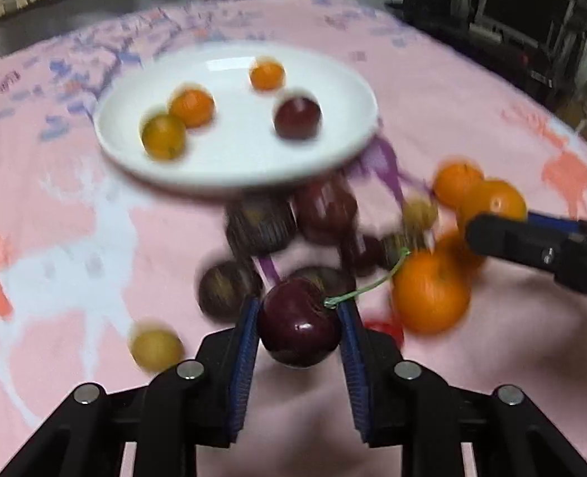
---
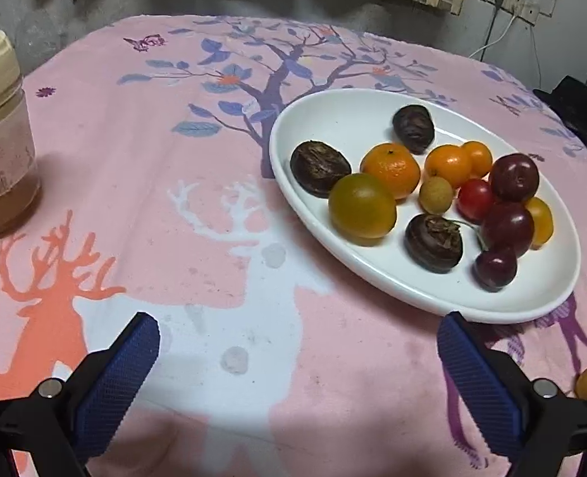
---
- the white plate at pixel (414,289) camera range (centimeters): 15.1
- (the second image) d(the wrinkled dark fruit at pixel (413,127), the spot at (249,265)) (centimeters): 19.8
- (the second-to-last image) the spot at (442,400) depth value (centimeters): 6.7
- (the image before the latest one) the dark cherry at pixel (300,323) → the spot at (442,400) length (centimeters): 5.2
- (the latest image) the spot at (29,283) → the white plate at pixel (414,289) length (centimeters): 20.4
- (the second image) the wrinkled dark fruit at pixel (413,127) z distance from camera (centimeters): 28.3
